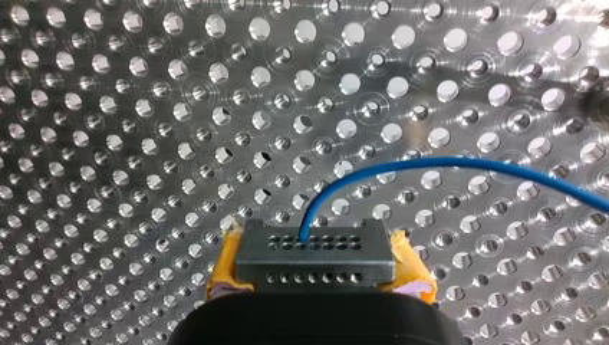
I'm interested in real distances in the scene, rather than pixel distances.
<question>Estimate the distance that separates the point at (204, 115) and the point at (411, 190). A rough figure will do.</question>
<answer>4 inches</answer>
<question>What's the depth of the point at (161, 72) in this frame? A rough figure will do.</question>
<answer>8 inches</answer>
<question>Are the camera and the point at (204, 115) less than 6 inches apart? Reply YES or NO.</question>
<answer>NO</answer>
